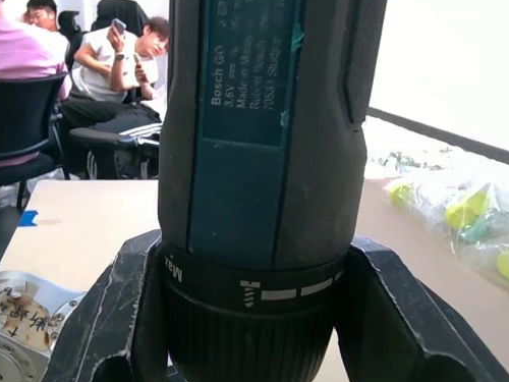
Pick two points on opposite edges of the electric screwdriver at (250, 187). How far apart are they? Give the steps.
Physical size ~ 3.5 cm
Endpoints: (159, 180), (359, 197)
Size in pixels = sqrt((359 - 159)**2 + (197 - 180)**2) = 201 px
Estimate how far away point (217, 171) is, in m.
0.065
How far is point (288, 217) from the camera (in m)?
0.065
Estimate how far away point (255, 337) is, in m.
0.073
